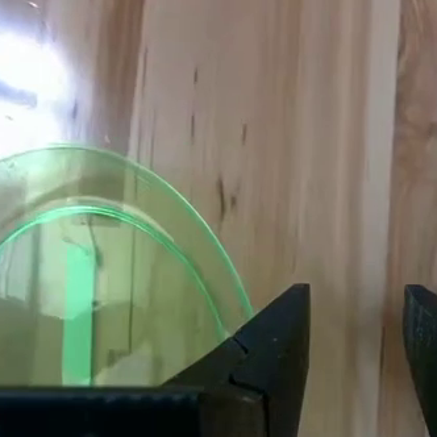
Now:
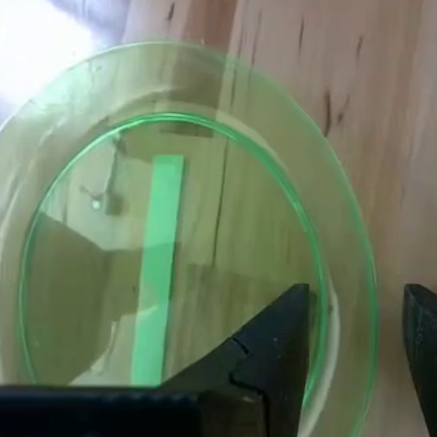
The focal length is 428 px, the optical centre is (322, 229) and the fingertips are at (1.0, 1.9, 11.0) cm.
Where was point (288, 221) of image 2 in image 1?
[194, 298]
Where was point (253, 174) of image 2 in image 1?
[159, 258]
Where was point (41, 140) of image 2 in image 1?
out of view
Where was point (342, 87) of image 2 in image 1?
[233, 173]
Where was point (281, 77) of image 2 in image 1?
[177, 168]
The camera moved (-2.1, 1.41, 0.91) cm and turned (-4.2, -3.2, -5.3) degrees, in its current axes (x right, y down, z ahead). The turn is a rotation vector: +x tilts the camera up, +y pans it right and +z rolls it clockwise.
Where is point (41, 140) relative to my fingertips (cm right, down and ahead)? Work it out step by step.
Same point in image 1: out of view, so can't triangulate
Estimated depth: about 16.0 cm
Right of the camera: about -10.7 cm
Down from the camera: about -3.4 cm
From the fingertips = (right, down, depth) - fingertips = (-10.7, -3.4, 16.0) - (1.0, 1.9, 11.0) = (-11.7, -5.3, 5.0) cm
Between the fingers? no
